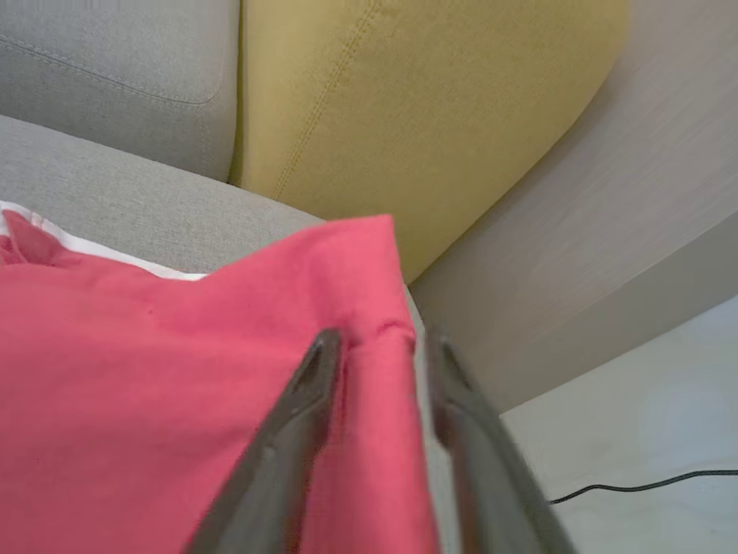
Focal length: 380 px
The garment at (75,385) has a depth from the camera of 13.8 cm.
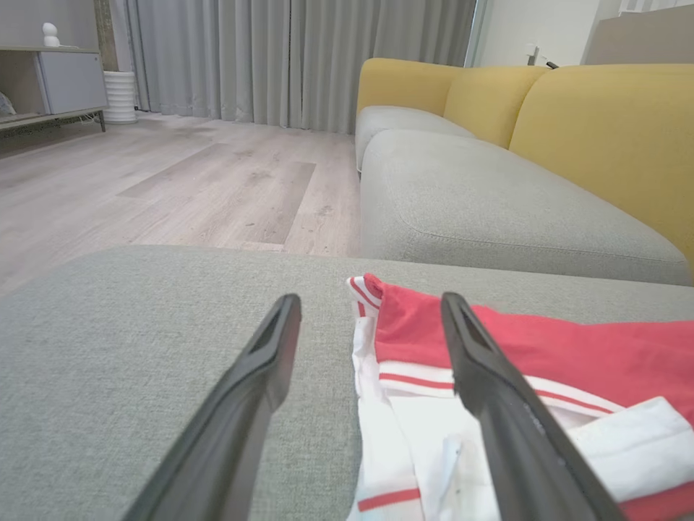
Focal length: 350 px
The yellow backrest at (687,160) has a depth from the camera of 66.3 cm.
